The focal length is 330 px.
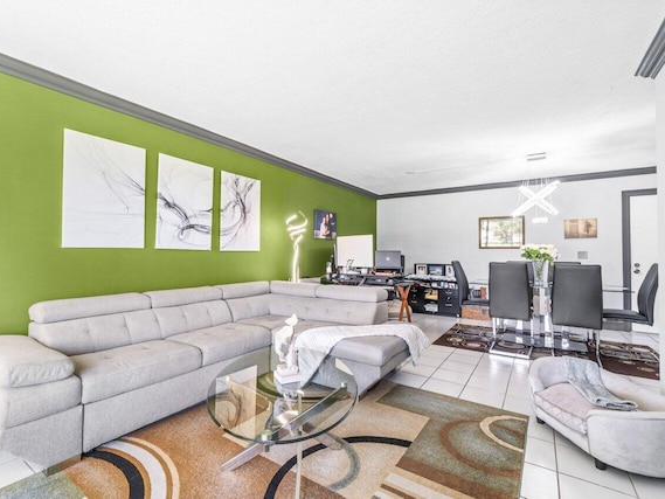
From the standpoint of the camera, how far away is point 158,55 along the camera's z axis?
7.90 ft

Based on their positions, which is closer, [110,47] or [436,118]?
[110,47]

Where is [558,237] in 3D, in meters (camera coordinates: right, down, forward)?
(4.13, -0.22, 6.13)

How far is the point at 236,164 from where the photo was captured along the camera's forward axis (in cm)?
434

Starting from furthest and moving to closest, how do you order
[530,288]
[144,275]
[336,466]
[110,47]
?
[530,288] → [144,275] → [110,47] → [336,466]

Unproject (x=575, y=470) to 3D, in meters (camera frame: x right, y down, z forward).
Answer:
(1.38, 1.26, 1.91)

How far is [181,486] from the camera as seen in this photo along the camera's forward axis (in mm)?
1719

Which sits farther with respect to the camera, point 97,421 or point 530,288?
point 530,288

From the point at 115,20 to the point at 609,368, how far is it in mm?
5362

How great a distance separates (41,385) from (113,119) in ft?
7.82

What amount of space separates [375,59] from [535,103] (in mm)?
1795

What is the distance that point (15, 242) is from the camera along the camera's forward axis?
8.19 feet

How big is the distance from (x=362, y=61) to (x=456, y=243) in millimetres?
5343

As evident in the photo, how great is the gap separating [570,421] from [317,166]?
4.54 m

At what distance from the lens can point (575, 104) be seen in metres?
3.25

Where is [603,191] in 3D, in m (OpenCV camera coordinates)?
(4.66, -1.01, 5.76)

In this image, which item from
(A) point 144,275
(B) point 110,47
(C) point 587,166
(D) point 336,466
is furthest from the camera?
(C) point 587,166

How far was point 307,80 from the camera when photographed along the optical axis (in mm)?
2782

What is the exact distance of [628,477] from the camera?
6.09ft

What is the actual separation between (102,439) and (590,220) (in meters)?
7.27

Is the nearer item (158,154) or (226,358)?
(226,358)

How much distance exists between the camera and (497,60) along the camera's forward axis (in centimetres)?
250

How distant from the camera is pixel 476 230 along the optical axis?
6.86 metres
